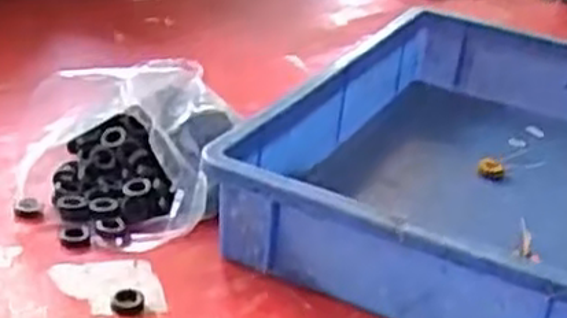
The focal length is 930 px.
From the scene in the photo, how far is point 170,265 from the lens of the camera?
610 mm

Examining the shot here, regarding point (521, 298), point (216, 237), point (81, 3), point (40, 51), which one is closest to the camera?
point (521, 298)

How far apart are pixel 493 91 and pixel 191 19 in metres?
0.383

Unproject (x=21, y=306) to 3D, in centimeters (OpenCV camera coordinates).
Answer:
(-15.9, 8.9, 56.1)

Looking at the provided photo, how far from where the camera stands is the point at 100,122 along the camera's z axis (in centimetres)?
67.7

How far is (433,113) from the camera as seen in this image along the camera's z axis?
94.2 cm

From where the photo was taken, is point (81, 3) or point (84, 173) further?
point (81, 3)

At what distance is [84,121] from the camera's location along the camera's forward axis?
0.674 metres

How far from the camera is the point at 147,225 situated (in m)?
0.633

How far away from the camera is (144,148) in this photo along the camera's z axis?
686mm

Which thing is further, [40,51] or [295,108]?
[40,51]

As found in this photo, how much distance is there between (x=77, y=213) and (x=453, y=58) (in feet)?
1.443

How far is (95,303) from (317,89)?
0.806 ft

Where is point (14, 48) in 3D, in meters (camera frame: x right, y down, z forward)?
(-0.275, -0.113, 0.949)

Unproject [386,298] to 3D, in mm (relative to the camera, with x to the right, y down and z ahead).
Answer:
(65, 87, 581)

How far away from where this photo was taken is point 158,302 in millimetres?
575

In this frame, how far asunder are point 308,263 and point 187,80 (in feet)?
0.646

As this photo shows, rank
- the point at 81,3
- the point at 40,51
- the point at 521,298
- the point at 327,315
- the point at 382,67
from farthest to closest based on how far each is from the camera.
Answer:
1. the point at 81,3
2. the point at 40,51
3. the point at 382,67
4. the point at 327,315
5. the point at 521,298

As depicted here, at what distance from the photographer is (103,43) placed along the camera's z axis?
0.982 meters

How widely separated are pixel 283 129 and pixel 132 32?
1.328ft

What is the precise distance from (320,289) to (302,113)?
151mm

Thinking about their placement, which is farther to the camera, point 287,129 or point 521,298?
point 287,129

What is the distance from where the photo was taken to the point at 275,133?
664 mm
